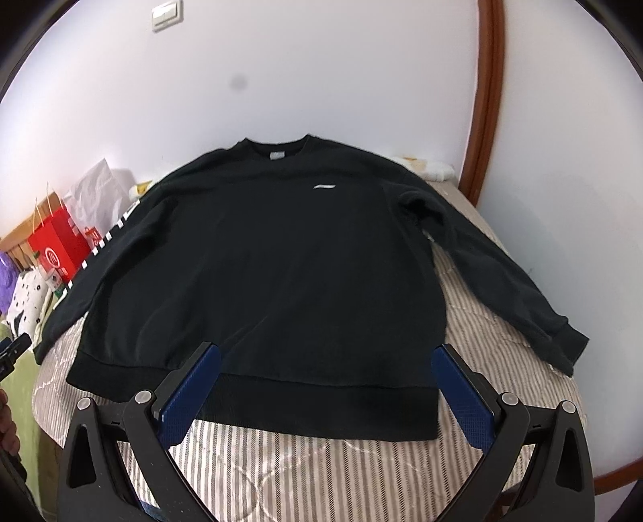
(1) how about the surface at 472,338, is it farther than 20cm from the camera
[A] Yes
[B] No
Solution: [A] Yes
(2) Determine whether the surface at 147,121 is positioned farther from the camera than the surface at 501,381.
[A] No
[B] Yes
Solution: [B] Yes
(3) I'd like to know which is nearer the camera: the surface at 340,135 or the surface at 198,442.
[A] the surface at 340,135
[B] the surface at 198,442
Solution: [B] the surface at 198,442
(4) What's the 3D distance the surface at 198,442 to the surface at 359,366?
[A] 28.9cm
[B] 19.3cm
Solution: [B] 19.3cm
